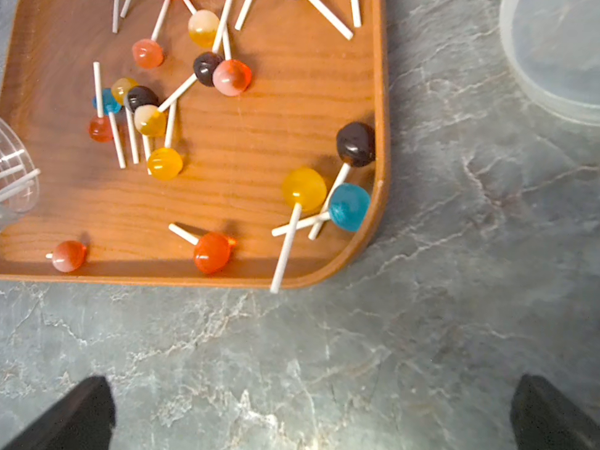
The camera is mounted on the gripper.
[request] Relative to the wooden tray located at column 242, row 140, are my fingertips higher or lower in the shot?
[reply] Lower.
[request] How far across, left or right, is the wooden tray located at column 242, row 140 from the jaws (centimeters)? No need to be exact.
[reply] Left by 3 centimeters.
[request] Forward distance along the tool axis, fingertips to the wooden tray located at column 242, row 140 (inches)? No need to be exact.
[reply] Approx. 4 inches.
